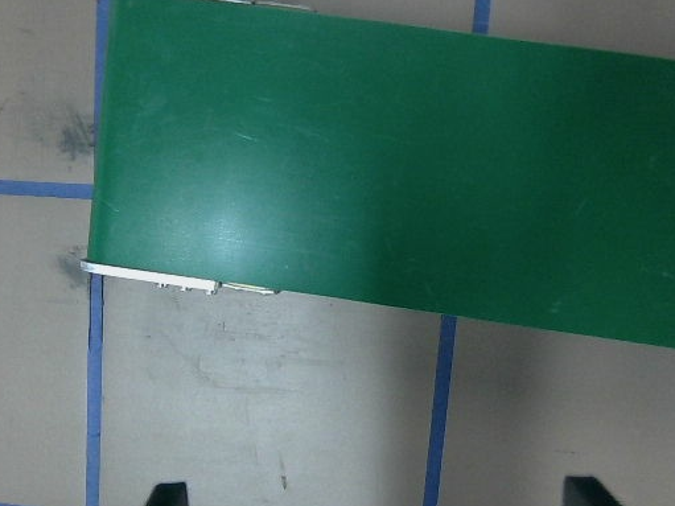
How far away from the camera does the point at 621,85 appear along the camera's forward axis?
33.1 cm

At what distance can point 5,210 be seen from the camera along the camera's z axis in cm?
41.7

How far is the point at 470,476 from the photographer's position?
1.375 feet

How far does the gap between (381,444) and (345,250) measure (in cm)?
16.0

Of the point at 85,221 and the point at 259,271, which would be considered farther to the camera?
the point at 85,221

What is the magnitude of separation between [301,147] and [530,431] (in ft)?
0.810

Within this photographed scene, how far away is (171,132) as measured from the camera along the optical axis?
337 mm

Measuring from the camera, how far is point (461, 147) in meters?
0.333

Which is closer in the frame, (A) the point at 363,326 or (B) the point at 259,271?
(B) the point at 259,271

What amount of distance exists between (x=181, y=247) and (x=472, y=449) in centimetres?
23.9

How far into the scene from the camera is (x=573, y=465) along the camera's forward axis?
1.364 ft

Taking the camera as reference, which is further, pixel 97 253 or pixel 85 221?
pixel 85 221

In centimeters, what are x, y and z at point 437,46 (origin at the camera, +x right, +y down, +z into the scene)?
(5.3, -10.9, 32.9)

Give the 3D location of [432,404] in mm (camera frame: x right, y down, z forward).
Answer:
(65, 104, 416)

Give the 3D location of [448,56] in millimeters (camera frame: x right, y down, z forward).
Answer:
(59, -105, 330)

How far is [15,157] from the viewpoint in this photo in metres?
0.413

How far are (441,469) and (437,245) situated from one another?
0.580ft

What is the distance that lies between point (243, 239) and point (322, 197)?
0.163 feet

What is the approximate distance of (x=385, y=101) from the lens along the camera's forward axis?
0.332 meters

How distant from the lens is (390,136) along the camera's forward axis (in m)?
0.333

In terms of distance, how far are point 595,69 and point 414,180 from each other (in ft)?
0.367
